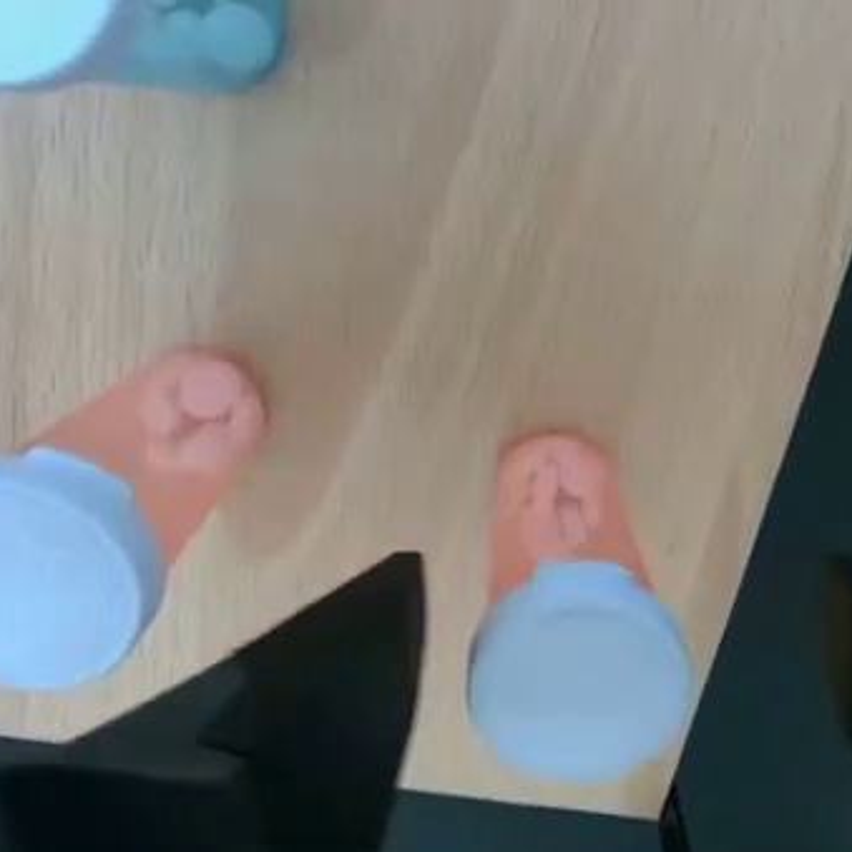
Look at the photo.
### To put the pink bottle located at (579,657) on the opposite side of the white cap located at (21,561) in the camera's view, should it be moved left or right?
left

### Along the image's horizontal, which way should someone push the pink bottle located at (579,657) to move it toward the white cap located at (21,561), right or left?
left

